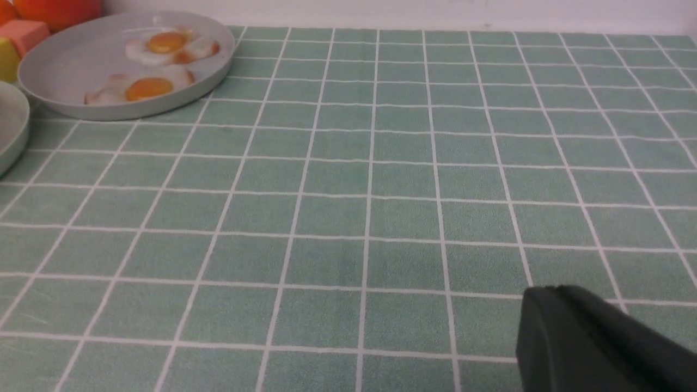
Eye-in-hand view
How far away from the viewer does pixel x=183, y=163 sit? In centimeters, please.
37.1 cm
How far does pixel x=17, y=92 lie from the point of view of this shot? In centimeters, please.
40.4 cm
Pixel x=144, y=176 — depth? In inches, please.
14.2 in
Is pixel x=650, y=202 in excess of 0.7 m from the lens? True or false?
false
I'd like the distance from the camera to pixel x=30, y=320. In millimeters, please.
269 mm
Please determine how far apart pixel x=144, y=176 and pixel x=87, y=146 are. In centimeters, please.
6.6 cm
